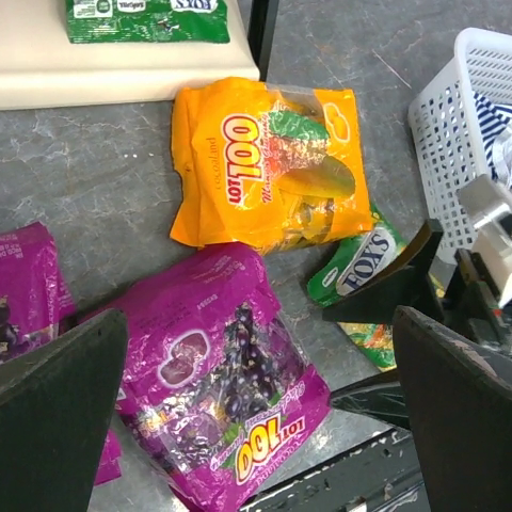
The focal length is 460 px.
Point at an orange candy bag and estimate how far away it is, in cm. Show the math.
Position in the image: (267, 157)
Endpoints: (174, 165), (361, 166)
Span in the image = √((361 − 174)² + (166 − 165)²) = 187 px
True span ≈ 15.7 cm
Depth = focal length × true span / span in the image = 460 × 15.7 / 187 = 38.6 cm
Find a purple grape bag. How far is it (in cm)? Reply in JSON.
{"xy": [223, 399], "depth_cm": 29.9}
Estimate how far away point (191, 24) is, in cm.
37.3
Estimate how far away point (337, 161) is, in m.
0.382
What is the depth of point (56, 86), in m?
0.323
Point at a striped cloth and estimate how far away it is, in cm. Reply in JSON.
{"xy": [511, 123], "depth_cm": 52.3}
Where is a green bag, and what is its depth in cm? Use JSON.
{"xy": [104, 20], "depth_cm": 33.5}
